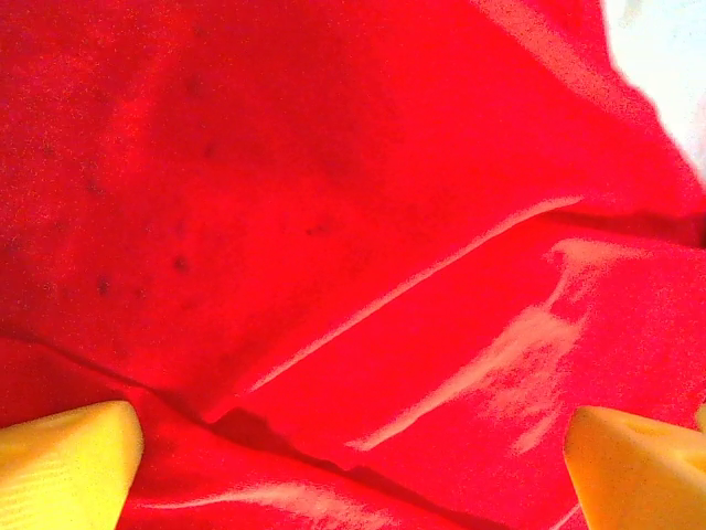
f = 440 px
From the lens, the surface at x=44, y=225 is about 0.081 meters away.
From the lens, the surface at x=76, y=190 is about 0.083 meters away.
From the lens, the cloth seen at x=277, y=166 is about 0.107 meters away.
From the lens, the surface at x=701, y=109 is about 0.271 meters away.
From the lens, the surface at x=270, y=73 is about 0.103 meters away.
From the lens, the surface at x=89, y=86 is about 0.082 meters away.
